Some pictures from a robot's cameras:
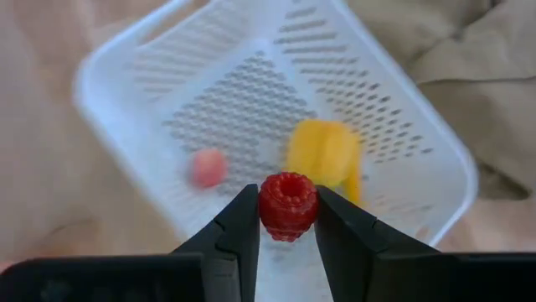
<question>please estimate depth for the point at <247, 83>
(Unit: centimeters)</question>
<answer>Depth: 23.3 centimeters.</answer>
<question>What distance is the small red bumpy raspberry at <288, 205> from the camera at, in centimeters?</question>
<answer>It's 9.9 centimeters away.</answer>
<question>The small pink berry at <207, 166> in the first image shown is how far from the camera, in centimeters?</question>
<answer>Estimated at 20.5 centimeters.</answer>
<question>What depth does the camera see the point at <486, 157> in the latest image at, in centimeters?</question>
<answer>The point at <486, 157> in the latest image sits about 24.3 centimeters away.</answer>
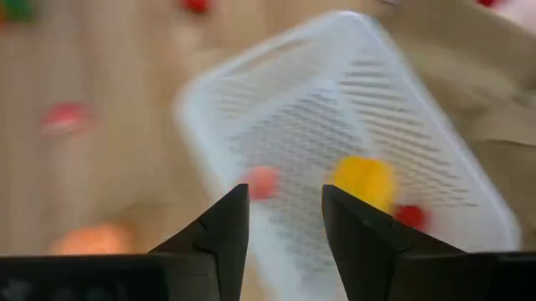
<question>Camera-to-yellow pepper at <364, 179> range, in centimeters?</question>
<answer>Roughly 22.1 centimeters from the viewpoint.</answer>
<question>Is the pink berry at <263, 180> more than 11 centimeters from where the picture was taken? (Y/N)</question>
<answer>Y.</answer>
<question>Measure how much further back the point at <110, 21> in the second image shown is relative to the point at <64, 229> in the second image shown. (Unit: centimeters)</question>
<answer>The point at <110, 21> in the second image shown is 4.3 centimeters farther back.</answer>
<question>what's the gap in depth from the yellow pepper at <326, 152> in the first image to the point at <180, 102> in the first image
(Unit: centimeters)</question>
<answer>It's 3.1 centimeters deeper.</answer>
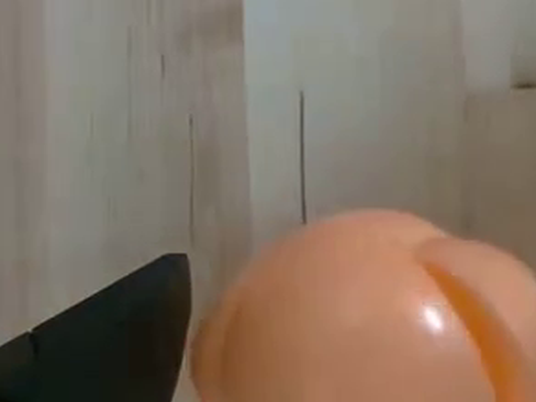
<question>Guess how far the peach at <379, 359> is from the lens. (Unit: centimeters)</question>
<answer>I'd say 8.1 centimeters.</answer>
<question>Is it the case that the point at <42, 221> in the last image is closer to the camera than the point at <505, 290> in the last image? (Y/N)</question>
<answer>N.</answer>
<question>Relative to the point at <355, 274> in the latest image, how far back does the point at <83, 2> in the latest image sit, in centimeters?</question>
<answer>By about 4.8 centimeters.</answer>
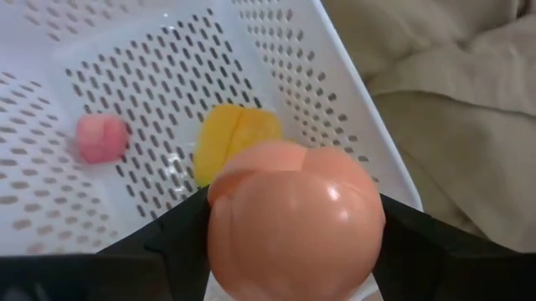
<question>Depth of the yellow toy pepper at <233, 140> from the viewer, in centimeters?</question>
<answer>I'd estimate 15.0 centimeters.</answer>
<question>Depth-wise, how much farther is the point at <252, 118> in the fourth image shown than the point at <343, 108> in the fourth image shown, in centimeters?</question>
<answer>2.5 centimeters, approximately.</answer>
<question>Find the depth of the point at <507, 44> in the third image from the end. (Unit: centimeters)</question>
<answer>Its depth is about 26.2 centimeters.</answer>
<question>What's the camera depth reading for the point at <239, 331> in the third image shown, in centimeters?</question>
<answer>Roughly 8.8 centimeters.</answer>
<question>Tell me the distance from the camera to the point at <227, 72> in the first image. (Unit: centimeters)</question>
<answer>I'd estimate 23.2 centimeters.</answer>
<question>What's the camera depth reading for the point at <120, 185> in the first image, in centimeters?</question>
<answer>Looks like 21.1 centimeters.</answer>
